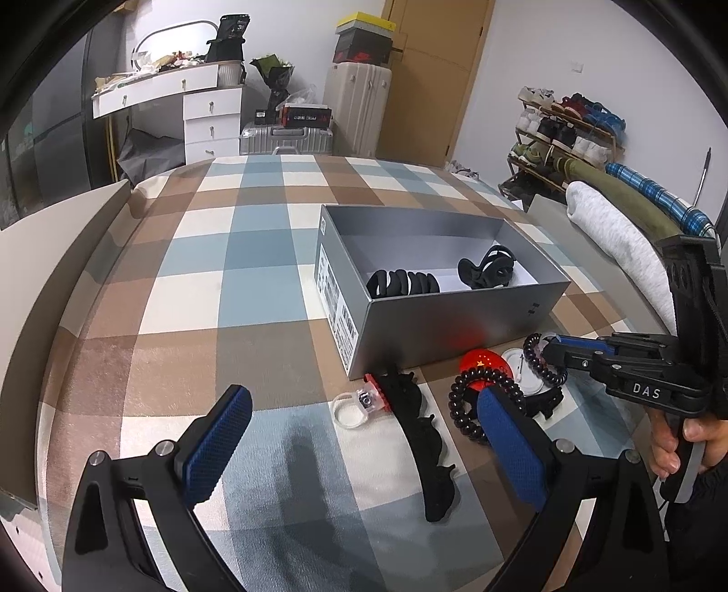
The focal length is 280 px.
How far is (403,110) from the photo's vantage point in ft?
5.803

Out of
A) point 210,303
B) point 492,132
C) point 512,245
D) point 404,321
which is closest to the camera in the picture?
point 404,321

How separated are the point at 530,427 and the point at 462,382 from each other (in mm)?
88

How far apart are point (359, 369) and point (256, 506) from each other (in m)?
0.093

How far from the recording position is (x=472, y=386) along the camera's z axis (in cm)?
16.6

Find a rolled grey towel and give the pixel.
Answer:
(614, 237)

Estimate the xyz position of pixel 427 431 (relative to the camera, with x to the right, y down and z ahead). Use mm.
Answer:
(34, 64, 139)

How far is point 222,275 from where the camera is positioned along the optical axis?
0.206 metres

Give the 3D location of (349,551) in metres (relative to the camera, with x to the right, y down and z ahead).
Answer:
(-0.007, 0.110, 0.094)

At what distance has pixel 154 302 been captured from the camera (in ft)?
0.560

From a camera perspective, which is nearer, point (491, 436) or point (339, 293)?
point (491, 436)

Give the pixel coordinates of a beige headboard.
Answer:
[54, 255]

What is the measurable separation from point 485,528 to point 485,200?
0.540 meters

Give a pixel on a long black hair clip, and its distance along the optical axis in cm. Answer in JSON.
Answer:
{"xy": [428, 451], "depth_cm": 12.9}

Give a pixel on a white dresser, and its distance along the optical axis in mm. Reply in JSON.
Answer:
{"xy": [200, 104], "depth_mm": 995}

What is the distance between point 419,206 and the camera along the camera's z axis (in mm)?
376

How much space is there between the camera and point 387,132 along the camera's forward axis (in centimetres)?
188.9

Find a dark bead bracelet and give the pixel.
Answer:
(457, 405)

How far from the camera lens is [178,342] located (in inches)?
6.07

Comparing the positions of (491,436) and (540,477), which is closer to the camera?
(540,477)

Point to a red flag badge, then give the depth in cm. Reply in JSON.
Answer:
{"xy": [482, 362], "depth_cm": 18.2}

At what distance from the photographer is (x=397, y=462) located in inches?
5.17

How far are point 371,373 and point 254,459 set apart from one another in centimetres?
8.3
